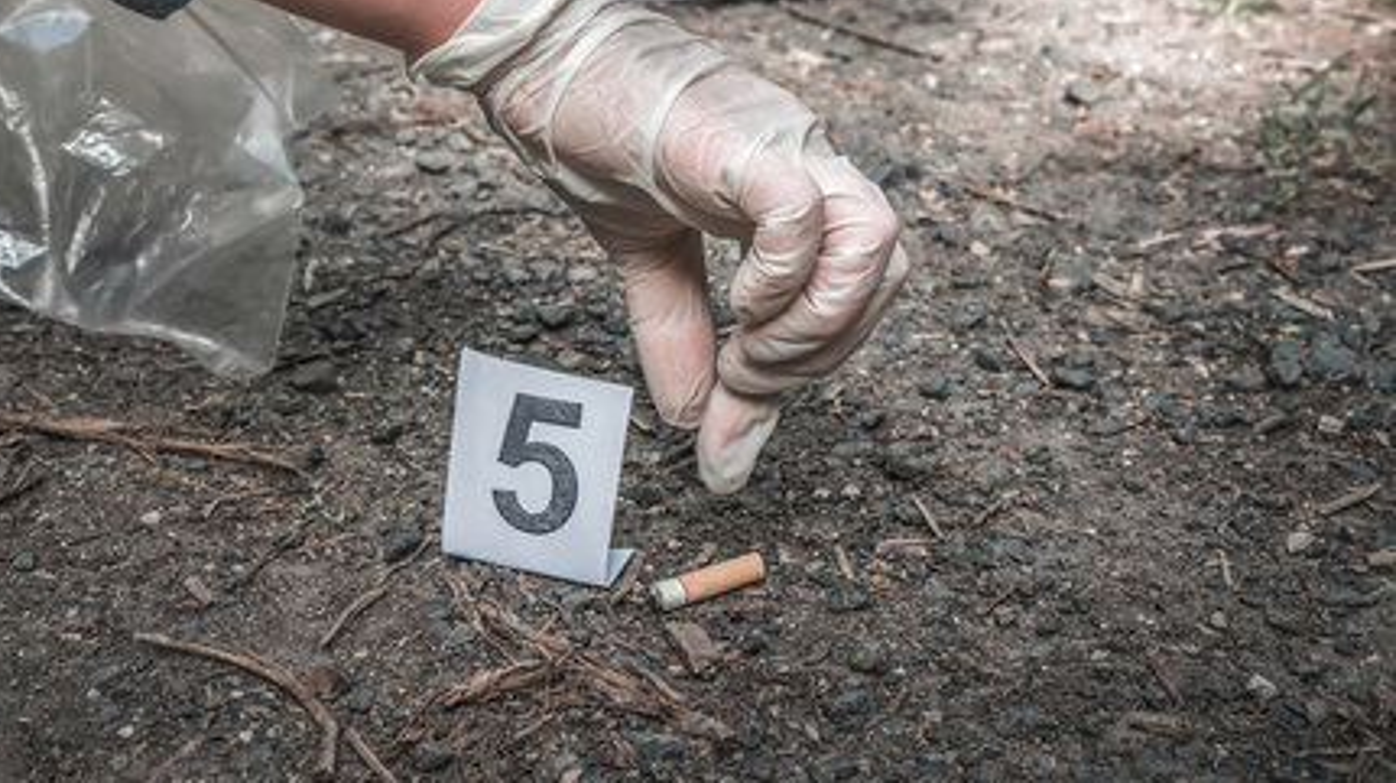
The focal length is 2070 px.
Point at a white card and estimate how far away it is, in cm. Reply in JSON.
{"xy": [534, 469], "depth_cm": 59.9}
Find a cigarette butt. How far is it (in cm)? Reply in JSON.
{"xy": [709, 583], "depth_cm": 59.4}
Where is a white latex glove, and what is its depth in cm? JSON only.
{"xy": [680, 186], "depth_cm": 56.8}
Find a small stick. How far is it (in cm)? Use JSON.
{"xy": [92, 433], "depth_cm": 64.4}
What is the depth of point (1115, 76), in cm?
86.7
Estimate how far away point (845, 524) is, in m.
0.623
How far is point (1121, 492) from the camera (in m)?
0.634
